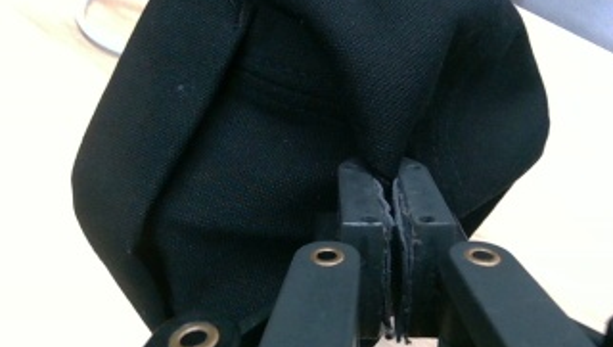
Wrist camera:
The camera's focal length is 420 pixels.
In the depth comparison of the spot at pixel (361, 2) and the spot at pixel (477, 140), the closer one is the spot at pixel (361, 2).
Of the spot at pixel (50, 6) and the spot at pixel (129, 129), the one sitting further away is the spot at pixel (50, 6).
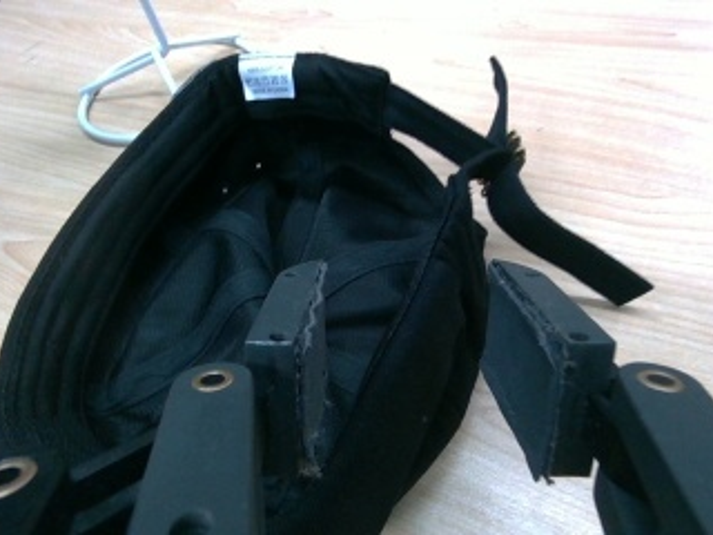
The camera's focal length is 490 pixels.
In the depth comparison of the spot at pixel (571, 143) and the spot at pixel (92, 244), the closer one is the spot at pixel (92, 244).
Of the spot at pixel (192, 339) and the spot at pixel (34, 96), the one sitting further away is the spot at pixel (34, 96).
